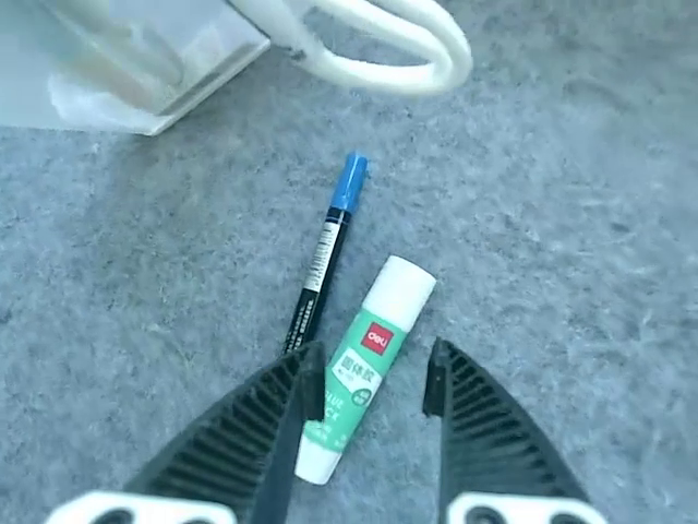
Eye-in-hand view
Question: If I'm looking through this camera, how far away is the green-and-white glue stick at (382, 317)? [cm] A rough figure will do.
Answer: 17 cm

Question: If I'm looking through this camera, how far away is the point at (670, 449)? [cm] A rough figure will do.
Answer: 15 cm

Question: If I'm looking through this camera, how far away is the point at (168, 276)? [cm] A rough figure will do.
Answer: 24 cm

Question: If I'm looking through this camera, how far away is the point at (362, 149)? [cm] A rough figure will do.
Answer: 22 cm

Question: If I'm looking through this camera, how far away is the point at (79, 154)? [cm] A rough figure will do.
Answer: 29 cm

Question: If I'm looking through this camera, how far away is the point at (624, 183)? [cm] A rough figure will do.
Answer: 18 cm

